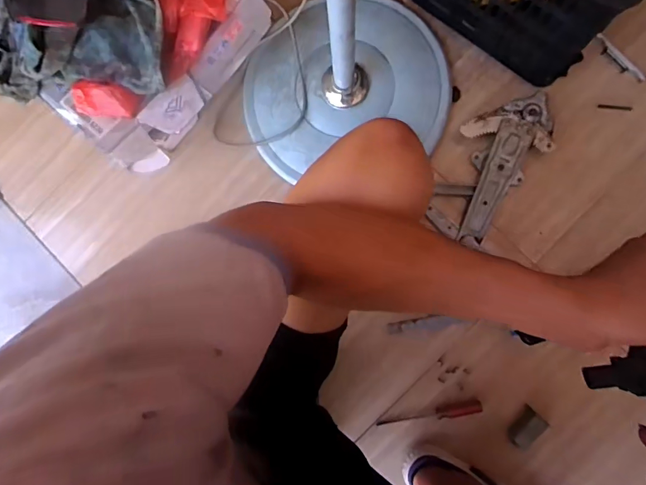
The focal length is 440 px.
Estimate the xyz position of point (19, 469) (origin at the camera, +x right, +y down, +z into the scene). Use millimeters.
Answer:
(-87, 65, 127)

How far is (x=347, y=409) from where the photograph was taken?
82.6cm

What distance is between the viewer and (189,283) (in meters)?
0.245

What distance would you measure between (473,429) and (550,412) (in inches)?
5.23

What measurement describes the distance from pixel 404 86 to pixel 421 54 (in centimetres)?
6.7

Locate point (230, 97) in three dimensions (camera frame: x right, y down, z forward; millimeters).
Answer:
(-175, -274, 845)

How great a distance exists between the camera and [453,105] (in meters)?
0.835

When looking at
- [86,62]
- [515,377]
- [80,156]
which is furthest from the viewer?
[80,156]

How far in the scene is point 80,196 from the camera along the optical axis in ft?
2.970

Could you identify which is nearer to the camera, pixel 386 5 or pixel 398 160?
pixel 398 160

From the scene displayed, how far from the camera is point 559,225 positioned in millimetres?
795

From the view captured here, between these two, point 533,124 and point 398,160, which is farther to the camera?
point 533,124

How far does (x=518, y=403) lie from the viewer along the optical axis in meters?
0.784

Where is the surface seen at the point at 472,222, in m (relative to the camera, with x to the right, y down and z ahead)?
(0.267, -0.036, 0.790)

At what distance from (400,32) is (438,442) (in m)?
0.747

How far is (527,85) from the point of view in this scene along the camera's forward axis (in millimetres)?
790

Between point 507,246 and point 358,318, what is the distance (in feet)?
0.999

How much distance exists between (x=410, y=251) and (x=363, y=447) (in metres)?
0.632

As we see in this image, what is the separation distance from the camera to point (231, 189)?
2.867 ft

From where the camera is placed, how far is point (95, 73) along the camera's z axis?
71.2cm

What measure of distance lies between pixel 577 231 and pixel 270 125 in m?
0.584

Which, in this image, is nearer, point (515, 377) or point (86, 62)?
point (86, 62)

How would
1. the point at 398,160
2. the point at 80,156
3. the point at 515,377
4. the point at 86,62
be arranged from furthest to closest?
the point at 80,156 → the point at 515,377 → the point at 86,62 → the point at 398,160
